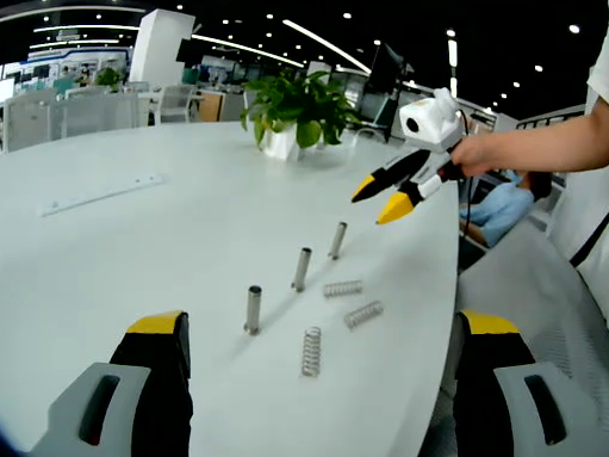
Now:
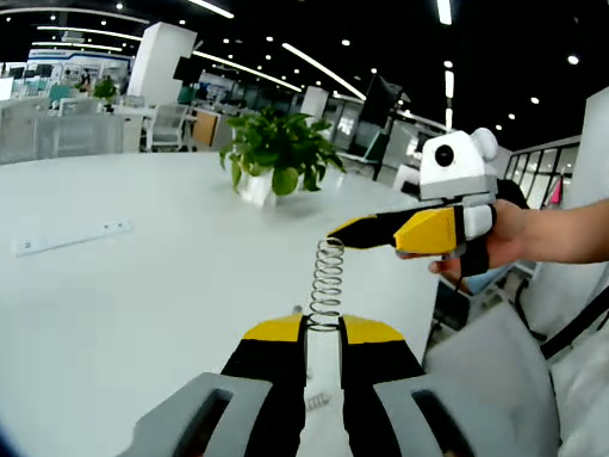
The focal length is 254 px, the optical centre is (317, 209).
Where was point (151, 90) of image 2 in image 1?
[153, 75]
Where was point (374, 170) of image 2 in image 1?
[385, 134]
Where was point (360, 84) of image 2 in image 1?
[363, 56]
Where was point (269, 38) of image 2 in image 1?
[270, 16]
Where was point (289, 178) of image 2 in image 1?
[312, 131]
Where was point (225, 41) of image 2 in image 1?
[225, 22]
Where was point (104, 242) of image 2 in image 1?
[136, 193]
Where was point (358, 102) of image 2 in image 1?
[362, 74]
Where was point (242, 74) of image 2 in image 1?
[243, 54]
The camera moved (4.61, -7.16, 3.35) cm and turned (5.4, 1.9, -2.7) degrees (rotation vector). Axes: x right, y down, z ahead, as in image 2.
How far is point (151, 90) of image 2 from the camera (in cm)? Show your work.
Same point in image 1: (153, 75)
Lens distortion: too large to triangulate
Estimated depth ≈ 384.7 cm
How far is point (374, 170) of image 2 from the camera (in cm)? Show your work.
Same point in image 1: (385, 134)
Lens distortion: small
Corrected for the turn = (385, 134) rotated by (-5.4, -1.9, 2.7) degrees = (377, 163)
Disparity in y = 163 − 170 = -7 px, too small to triangulate
Estimated depth ≈ 200.5 cm
